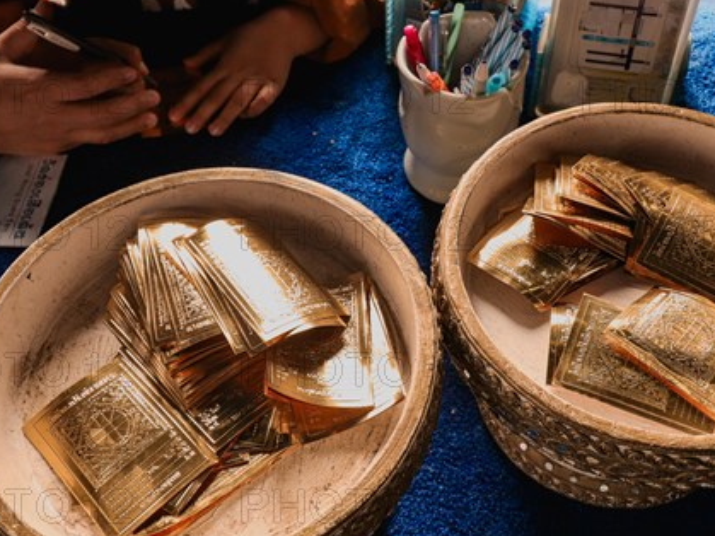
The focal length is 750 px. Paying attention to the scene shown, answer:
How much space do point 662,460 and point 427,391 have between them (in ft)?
0.56

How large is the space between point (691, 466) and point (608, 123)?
0.35 m

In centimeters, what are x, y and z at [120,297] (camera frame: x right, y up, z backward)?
(-21, -3, -67)

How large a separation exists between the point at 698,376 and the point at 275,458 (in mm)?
349

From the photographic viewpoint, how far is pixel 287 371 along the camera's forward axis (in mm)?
608

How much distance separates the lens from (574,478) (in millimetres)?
670

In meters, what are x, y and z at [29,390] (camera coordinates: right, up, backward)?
(-0.28, -0.10, -0.66)

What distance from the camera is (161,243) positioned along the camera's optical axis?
66 cm

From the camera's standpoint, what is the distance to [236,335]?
0.61 m

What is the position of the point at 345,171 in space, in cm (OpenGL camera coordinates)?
(-1, 13, -99)

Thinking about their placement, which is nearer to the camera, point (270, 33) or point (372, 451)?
point (372, 451)

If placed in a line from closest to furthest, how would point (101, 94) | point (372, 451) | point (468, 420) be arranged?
point (372, 451) < point (468, 420) < point (101, 94)

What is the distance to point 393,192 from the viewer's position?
96cm

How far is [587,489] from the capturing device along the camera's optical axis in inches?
26.7

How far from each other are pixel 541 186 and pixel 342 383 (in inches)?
10.9

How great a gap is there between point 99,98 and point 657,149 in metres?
0.66

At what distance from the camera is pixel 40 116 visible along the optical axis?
3.03 feet

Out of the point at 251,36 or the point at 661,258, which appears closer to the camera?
the point at 661,258

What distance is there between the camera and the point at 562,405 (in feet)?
1.73

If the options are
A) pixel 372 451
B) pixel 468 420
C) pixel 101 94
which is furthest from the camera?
pixel 101 94

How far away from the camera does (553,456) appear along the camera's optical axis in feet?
2.05

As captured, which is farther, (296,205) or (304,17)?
(304,17)

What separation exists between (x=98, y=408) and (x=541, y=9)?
0.92m
